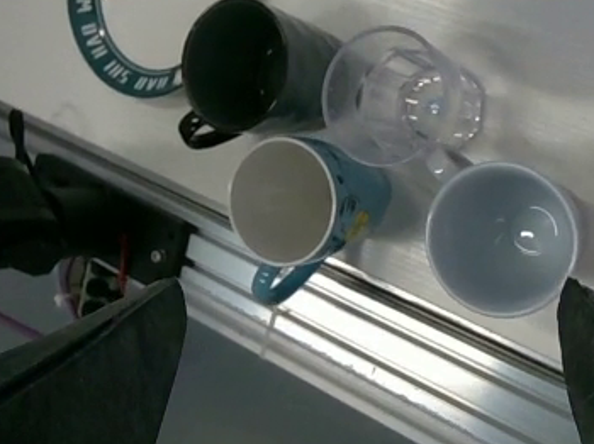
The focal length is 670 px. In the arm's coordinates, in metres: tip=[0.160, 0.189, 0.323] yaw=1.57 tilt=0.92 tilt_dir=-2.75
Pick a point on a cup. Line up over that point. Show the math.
Cup: at (301, 200)
Going straight down, the gripper lands at: (580, 230)
Gap right in the image ≈ -0.187 m
Gap up in the image ≈ 0.013 m
Image right, in the arm's axes = (cos(yaw), sin(yaw)) = (cos(1.57), sin(1.57)) = (0.001, 1.000)
Image up, in the arm's axes = (-sin(yaw), cos(yaw)) = (-1.000, 0.001)
Move = gap right · image right + gap up · image up = -0.187 · (0.001, 1.000) + 0.013 · (-1.000, 0.001) = (-0.013, -0.187) m
Target = tip + move = (0.160, 0.189) + (-0.013, -0.187) = (0.147, 0.002) m
Length of the move = √((-0.013)² + (-0.187)²) = 0.187 m
Lined up to begin with (within 0.02 m)? 0.187 ≥ 0.02, so no
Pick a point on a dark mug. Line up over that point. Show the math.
Dark mug: at (255, 65)
Going straight down, the gripper lands at: (580, 230)
Gap right in the image ≈ -0.244 m
Gap up in the image ≈ 0.111 m
Image right, in the arm's axes = (cos(yaw), sin(yaw)) = (cos(1.57), sin(1.57)) = (0.001, 1.000)
Image up, in the arm's axes = (-sin(yaw), cos(yaw)) = (-1.000, 0.001)
Move = gap right · image right + gap up · image up = -0.244 · (0.001, 1.000) + 0.111 · (-1.000, 0.001) = (-0.111, -0.244) m
Target = tip + move = (0.160, 0.189) + (-0.111, -0.244) = (0.049, -0.055) m
Length of the move = √((-0.111)² + (-0.244)²) = 0.268 m
Lined up to begin with (within 0.02 m)? 0.268 ≥ 0.02, so no
